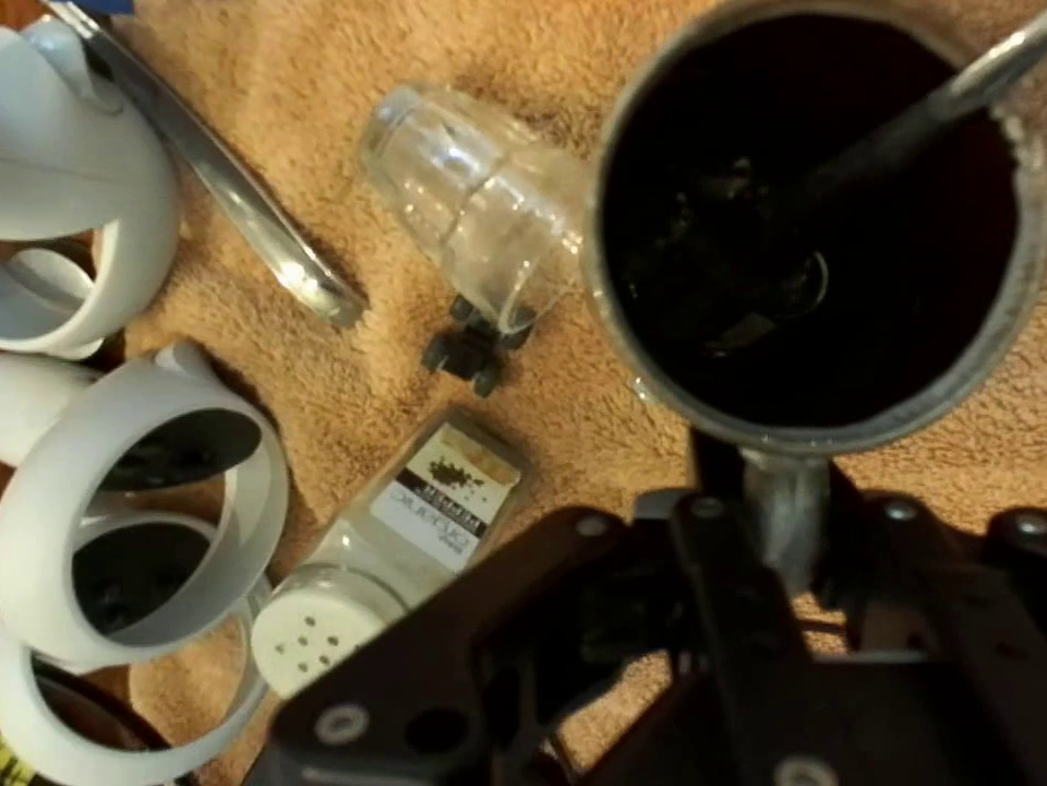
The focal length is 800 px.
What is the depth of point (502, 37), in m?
0.228
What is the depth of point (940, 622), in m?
0.094
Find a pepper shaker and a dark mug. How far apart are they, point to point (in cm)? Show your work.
Pepper shaker: at (409, 535), depth ≈ 21.2 cm
Dark mug: at (1031, 234), depth ≈ 12.2 cm
Offset in the image plane ≈ 13.2 cm
Depth offset = 21.2 − 12.2 = 9.0 cm
Distance = √(offset in the image plane² + depth offset²) = √(13.2² + 9.0²) = 16.0 cm
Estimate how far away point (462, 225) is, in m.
0.214
